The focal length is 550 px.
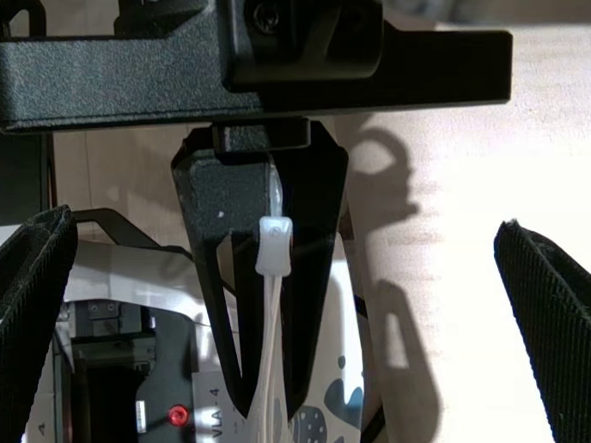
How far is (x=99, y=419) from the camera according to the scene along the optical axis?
77.3 centimetres

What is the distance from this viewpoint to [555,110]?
259 mm

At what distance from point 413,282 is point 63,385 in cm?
33.7

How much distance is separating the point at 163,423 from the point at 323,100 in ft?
2.353

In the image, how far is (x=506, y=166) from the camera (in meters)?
0.254

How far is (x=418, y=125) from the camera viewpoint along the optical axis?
264 mm

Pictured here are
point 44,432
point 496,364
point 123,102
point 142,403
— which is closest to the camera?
point 123,102

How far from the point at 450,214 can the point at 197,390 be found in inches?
23.46

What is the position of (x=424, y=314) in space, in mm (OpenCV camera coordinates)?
(55, 40, 243)

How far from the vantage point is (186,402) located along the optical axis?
0.755 m

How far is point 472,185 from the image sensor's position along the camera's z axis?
0.255 meters

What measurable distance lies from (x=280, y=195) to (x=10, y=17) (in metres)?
0.481

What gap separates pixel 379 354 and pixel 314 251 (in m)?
0.109

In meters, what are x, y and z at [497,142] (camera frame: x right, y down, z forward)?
(0.090, -0.035, 0.258)

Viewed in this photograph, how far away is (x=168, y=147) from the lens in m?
1.180

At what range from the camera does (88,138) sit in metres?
1.198

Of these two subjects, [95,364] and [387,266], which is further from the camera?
[95,364]

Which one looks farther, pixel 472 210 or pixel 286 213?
pixel 472 210

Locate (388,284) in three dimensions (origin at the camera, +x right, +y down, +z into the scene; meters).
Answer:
(0.041, 0.028, 0.251)

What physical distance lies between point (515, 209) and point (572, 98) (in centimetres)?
5.7

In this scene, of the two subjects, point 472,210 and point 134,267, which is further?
point 134,267

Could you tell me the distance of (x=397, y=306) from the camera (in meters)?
0.246

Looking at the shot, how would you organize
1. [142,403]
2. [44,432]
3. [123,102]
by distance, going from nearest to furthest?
[123,102]
[44,432]
[142,403]
